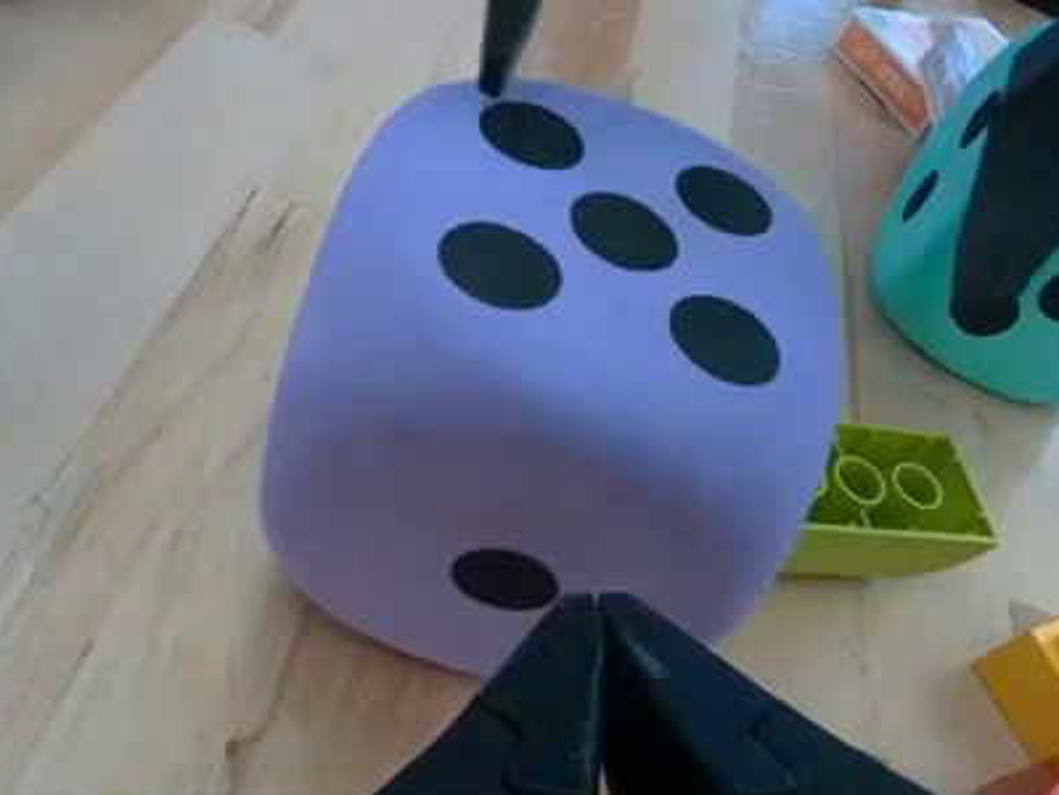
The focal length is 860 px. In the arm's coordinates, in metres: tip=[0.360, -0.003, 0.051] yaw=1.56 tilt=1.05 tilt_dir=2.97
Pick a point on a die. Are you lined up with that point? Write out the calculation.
Die: pixel (559, 385)
Going straight down, the gripper lands at: (495, 793)
Error right in the image ~ -0.011 m, ignoring height (the point only appears right of the landing spot because of the viewpoint)
Error up in the image ~ 0.022 m
Image right, in the arm's axes = (cos(yaw), sin(yaw)) = (cos(1.56), sin(1.56)) = (0.011, 1.000)
Image up, in the arm's axes = (-sin(yaw), cos(yaw)) = (-1.000, 0.011)
Move = error right * image right + error up * image up = -0.011 * (0.011, 1.000) + 0.022 * (-1.000, 0.011) = (-0.022, -0.011) m
Goal = tip + move = (0.360, -0.003) + (-0.022, -0.011) = (0.338, -0.014) m
Distance to move = sqrt((-0.022)**2 + (-0.011)**2) = 0.025 m
Lined up (within 0.02 m)? 0.025 >= 0.02, so no
